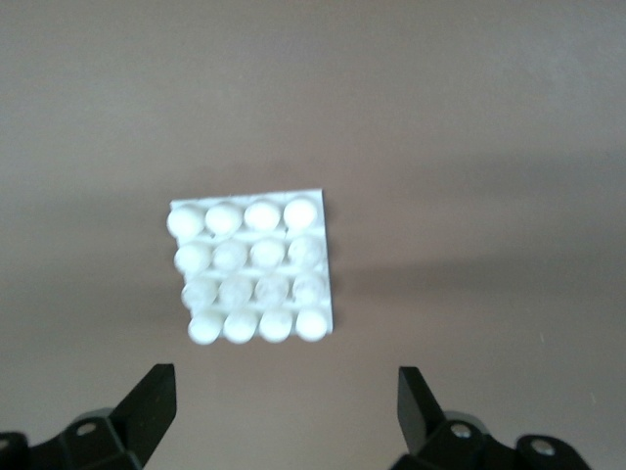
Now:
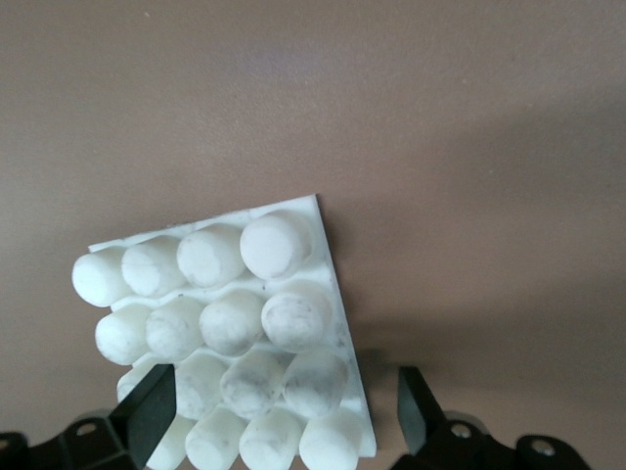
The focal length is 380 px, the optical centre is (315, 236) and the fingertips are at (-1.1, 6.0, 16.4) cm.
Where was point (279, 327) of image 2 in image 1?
[299, 255]
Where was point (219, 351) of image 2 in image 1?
[261, 268]
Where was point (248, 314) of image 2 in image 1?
[279, 250]
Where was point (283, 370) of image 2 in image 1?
[288, 284]
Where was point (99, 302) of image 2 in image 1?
[185, 235]
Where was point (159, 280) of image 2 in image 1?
[232, 226]
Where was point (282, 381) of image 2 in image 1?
[289, 288]
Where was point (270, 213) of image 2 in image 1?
[301, 197]
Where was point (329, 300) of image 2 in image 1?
[322, 245]
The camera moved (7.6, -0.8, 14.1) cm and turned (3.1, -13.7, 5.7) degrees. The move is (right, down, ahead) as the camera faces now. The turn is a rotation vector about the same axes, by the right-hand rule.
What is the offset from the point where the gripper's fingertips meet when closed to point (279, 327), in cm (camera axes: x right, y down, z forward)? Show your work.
Same point in image 1: (299, 255)
Lens distortion: small
Corrected for the turn = (299, 255) rotated by (-3.1, 13.7, -5.7) degrees = (394, 273)
Shift in x = 394 − 279 = 115 px
Pixels from centre = 394 − 315 = 79 px
Depth = (focal length × move right − pixels from centre × move ahead) / shift = (380 × 7.6 − 79 × 14.1) / 115 = (2888 − 1113.9) / 115 = 1774.1 / 115 = 15.4 cm
Right of the camera = (x − centre x) × depth / focal length = (279 − 315) × 15.4 / 380 = -1.5 cm
Down from the camera = (y − centre y) × depth / focal length = (327 − 236) × 15.4 / 380 = 3.7 cm
From the fingertips = (right, down, depth) − fingertips = (-1.5, 3.7, 15.4) − (-1.1, 6.0, 16.4) = (-0.4, -2.3, -1.0) cm
Between the fingers? no
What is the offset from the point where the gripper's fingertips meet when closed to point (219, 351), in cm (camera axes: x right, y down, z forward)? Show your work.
Same point in image 1: (261, 268)
Lens distortion: small
Corrected for the turn = (261, 268) rotated by (-3.1, 13.7, -5.7) degrees = (357, 289)
Shift in x = 357 − 219 = 138 px
Pixels from centre = 357 − 315 = 42 px
Depth = (focal length × move right − pixels from centre × move ahead) / shift = (380 × 7.6 − 42 × 14.1) / 138 = (2888 − 592.2) / 138 = 2295.8 / 138 = 16.6 cm
Right of the camera = (x − centre x) × depth / focal length = (219 − 315) × 16.6 / 380 = -4.2 cm
Down from the camera = (y − centre y) × depth / focal length = (351 − 236) × 16.6 / 380 = 5.0 cm
From the fingertips = (right, down, depth) − fingertips = (-4.2, 5.0, 16.6) − (-1.1, 6.0, 16.4) = (-3.1, -1.0, 0.2) cm
Between the fingers? maybe
